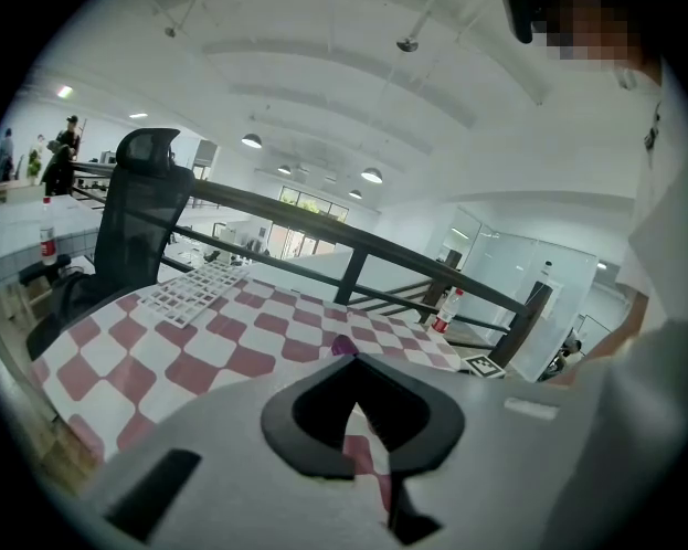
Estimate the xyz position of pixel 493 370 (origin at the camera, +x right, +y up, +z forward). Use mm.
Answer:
(274, -177, 218)

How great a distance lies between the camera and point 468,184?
2.127m

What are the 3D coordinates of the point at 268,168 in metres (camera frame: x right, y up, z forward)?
(-2.822, 3.981, 5.374)

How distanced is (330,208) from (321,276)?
5.806 meters

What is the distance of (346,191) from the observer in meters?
5.614

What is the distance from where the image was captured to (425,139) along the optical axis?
9.798 feet

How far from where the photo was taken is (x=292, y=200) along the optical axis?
5832mm

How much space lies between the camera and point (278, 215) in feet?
1.900

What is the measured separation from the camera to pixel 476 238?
3.503 m

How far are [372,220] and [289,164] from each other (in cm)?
366.1

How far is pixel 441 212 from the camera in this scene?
3.104 meters

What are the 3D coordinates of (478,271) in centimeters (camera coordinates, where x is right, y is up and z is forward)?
(348.5, 10.8, 361.8)

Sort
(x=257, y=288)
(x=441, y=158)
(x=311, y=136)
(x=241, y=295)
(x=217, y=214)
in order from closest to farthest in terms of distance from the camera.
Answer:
(x=241, y=295) < (x=257, y=288) < (x=441, y=158) < (x=311, y=136) < (x=217, y=214)

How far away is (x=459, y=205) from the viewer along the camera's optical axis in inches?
128.31

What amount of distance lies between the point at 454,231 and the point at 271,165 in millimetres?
6414

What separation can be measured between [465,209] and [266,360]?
4.553m

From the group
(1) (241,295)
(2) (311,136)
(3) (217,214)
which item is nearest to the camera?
(1) (241,295)

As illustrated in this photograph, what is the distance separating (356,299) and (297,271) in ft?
4.584

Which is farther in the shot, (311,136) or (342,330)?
(311,136)

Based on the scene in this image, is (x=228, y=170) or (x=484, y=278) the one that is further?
(x=228, y=170)

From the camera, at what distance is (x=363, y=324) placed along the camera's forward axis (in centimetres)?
57.7

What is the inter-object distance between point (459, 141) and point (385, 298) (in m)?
3.876

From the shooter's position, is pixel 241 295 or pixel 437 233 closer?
pixel 241 295
